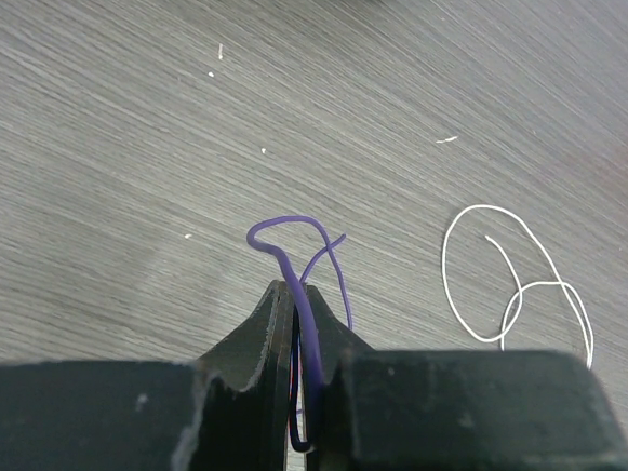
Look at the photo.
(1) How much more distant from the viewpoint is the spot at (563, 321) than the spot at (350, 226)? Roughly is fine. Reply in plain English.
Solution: It's 3 inches farther away.
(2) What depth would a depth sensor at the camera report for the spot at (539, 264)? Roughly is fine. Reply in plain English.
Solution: It's roughly 14 inches from the lens.
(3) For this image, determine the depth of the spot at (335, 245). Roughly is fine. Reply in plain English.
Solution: The camera is 11 inches from the spot at (335, 245).
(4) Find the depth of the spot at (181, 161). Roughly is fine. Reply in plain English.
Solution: Its depth is about 9 inches.
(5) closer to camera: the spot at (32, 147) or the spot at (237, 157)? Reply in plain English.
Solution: The closer one is the spot at (32, 147).
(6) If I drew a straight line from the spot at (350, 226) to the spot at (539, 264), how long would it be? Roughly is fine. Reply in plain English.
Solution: Around 7 inches.
